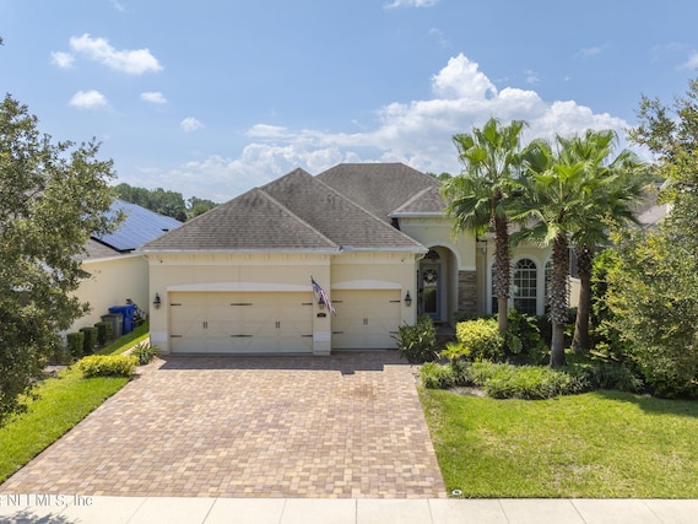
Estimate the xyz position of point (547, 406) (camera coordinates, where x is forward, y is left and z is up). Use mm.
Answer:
(12130, -4795, -3492)

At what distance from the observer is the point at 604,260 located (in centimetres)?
1609

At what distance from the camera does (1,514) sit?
25.2 ft

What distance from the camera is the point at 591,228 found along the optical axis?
46.2ft

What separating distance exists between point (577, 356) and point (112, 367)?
1431 cm

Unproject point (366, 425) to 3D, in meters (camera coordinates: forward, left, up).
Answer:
(11.04, -0.38, -3.58)

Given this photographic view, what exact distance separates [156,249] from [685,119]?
1470cm

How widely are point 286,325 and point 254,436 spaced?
6.78 metres

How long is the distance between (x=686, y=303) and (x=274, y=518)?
647 centimetres

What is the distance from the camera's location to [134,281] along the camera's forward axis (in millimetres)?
23788

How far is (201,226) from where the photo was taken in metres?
17.5

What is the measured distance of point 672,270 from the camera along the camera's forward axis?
6.55 m

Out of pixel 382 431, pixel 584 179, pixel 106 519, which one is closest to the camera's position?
pixel 106 519

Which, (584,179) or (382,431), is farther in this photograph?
(584,179)

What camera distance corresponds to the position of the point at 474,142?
1653 centimetres

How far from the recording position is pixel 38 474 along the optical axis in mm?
8943

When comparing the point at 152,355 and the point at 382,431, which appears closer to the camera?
the point at 382,431

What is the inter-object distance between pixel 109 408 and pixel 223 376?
10.7 ft

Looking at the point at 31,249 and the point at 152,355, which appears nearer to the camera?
the point at 31,249

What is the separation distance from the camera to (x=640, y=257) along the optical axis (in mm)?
7207

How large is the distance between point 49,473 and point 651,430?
11896 millimetres

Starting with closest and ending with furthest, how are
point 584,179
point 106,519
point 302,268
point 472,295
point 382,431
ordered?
point 106,519 → point 382,431 → point 584,179 → point 302,268 → point 472,295

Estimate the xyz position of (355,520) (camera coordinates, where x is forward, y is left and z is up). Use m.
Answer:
(7.45, -0.09, -3.83)
